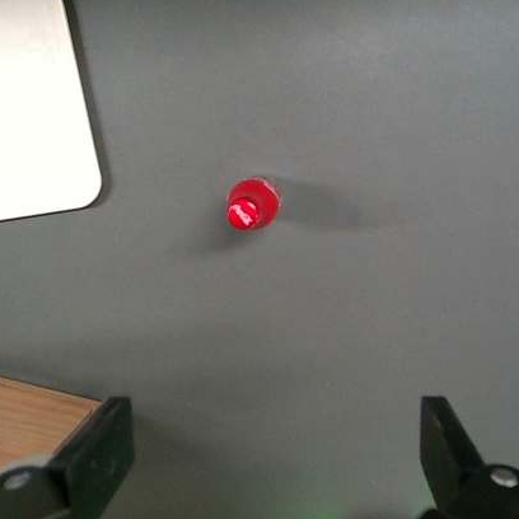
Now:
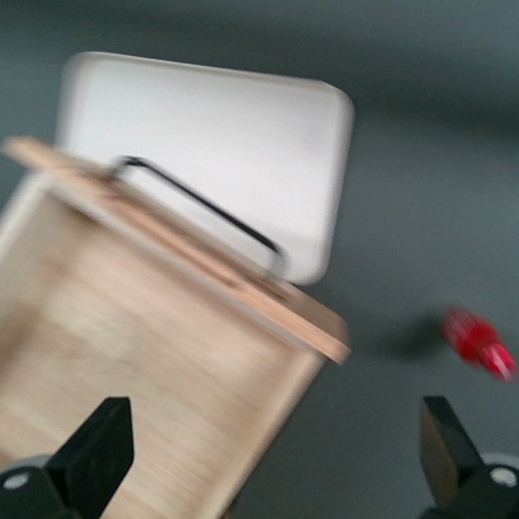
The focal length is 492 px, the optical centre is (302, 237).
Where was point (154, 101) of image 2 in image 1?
out of view
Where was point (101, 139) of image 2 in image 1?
out of view
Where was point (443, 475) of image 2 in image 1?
on the gripper
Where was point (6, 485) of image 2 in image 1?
on the gripper
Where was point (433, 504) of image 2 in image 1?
on the gripper
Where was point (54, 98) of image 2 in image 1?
out of view
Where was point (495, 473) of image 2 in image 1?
on the gripper
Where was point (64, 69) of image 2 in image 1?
out of view
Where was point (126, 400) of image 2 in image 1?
on the gripper
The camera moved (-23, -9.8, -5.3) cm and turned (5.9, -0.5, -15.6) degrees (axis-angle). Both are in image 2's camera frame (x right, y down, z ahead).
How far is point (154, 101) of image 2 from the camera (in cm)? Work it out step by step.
In image 1: out of view, so can't triangulate
Depth ~ 65.9 cm
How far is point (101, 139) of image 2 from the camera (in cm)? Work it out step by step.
In image 1: out of view, so can't triangulate
Depth ~ 66.3 cm
